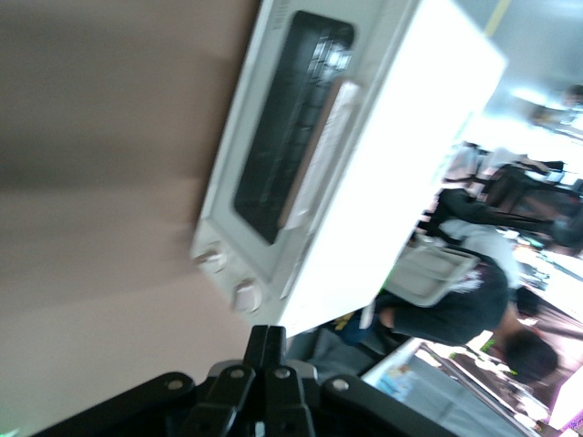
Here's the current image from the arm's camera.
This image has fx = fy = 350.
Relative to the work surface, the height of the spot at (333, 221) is 206mm.
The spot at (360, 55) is 174mm above the work surface.
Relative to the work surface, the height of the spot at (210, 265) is 81mm.
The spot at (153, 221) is 0mm above the work surface.
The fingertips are 300mm off the work surface.
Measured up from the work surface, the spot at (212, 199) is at 33mm.
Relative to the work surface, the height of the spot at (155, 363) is 0mm.
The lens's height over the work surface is 366mm.
